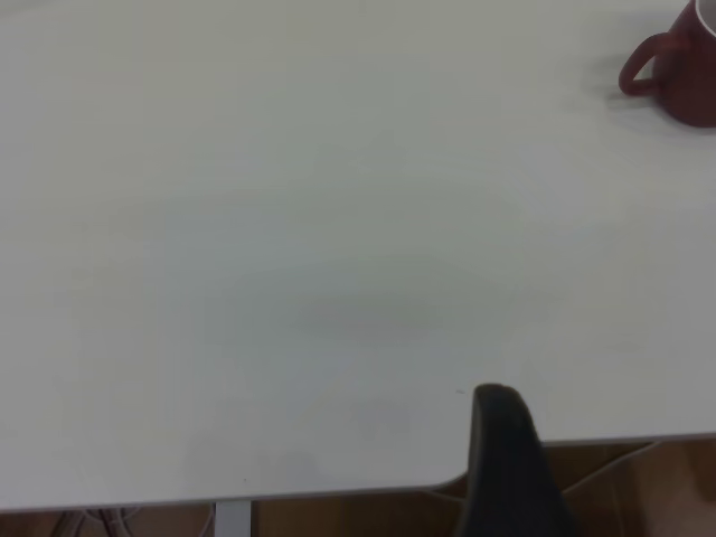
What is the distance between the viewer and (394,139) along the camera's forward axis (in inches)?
20.62

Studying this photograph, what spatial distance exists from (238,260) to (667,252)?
30.1cm

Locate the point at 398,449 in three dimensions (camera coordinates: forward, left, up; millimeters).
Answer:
(428, -21, -108)

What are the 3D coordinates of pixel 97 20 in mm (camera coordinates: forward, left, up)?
(572, 221, 212)

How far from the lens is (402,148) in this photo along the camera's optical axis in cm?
52.0

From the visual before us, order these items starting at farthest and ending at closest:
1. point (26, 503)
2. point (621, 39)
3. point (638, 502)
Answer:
point (638, 502) > point (621, 39) > point (26, 503)

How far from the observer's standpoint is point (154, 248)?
1.584 feet

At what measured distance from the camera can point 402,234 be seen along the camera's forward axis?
19.28 inches

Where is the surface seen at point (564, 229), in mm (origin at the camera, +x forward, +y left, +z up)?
(492, -142, 34)

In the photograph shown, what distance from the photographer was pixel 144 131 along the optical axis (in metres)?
0.525

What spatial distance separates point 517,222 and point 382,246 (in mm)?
100

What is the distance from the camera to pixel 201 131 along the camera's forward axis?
0.525 m

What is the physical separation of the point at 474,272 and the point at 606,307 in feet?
0.299

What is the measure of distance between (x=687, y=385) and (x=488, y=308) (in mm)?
135

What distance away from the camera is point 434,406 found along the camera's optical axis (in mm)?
439

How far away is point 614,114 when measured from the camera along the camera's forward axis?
1.755ft

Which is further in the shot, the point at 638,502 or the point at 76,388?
the point at 638,502

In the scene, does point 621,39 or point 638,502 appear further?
point 638,502

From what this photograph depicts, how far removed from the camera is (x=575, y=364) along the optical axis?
0.452 metres

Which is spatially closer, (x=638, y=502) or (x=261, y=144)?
(x=261, y=144)

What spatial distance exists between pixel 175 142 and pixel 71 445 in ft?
0.754

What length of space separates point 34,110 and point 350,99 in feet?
0.801

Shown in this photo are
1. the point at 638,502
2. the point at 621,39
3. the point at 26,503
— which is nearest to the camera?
the point at 26,503
